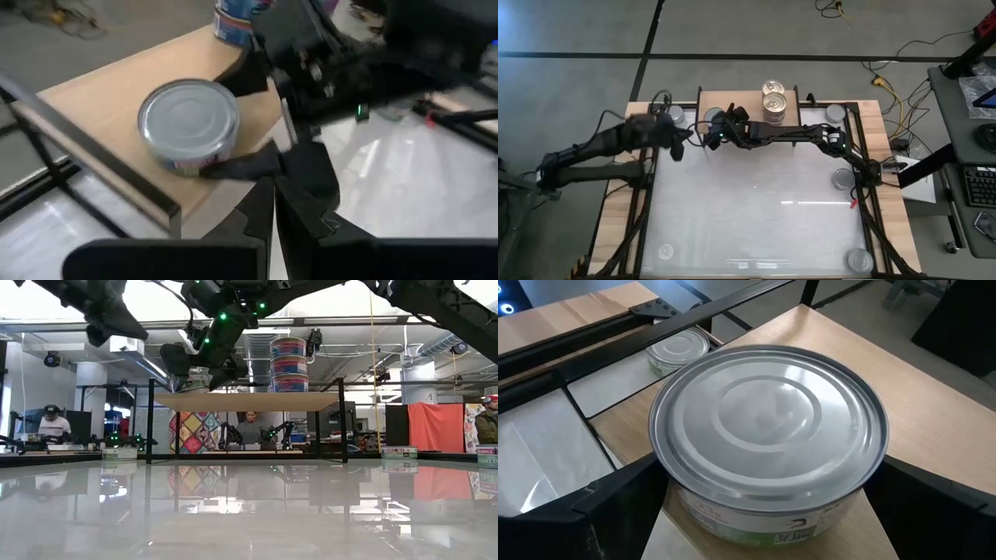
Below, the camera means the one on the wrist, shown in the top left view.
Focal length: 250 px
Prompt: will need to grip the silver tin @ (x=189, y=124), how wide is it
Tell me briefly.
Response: Roughly 8.3 cm.

